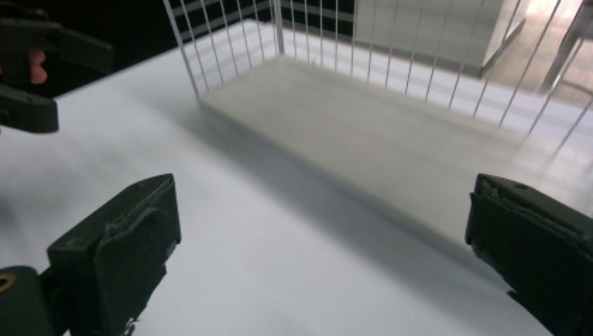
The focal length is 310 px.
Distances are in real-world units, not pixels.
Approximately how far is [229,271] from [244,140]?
154 mm

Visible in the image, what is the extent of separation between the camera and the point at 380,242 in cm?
23.4

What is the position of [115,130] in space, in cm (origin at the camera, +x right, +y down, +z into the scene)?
(-21.9, -4.5, 36.8)

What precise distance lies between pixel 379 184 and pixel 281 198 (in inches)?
3.35

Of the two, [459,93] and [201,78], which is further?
[201,78]

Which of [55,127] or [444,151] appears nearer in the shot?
[55,127]

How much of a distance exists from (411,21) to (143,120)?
63.35 inches

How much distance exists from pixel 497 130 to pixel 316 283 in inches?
8.88

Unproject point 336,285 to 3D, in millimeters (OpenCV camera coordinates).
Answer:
(28, 82, 213)

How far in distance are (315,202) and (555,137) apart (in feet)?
0.775

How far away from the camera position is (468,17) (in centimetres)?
142.4

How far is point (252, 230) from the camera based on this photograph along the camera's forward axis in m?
0.253

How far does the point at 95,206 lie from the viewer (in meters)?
0.283

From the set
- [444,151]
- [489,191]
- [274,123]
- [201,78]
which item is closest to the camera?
[489,191]

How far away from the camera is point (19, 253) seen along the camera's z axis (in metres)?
0.252

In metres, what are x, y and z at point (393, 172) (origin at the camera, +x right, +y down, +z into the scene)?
(0.083, 0.004, 0.264)

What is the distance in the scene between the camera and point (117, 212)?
0.223 feet

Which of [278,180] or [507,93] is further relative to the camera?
[507,93]

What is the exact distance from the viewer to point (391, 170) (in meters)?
0.266

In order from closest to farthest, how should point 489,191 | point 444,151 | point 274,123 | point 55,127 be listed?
1. point 489,191
2. point 55,127
3. point 444,151
4. point 274,123

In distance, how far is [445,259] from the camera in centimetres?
21.9

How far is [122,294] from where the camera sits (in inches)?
2.49

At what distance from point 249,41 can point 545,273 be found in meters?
0.535
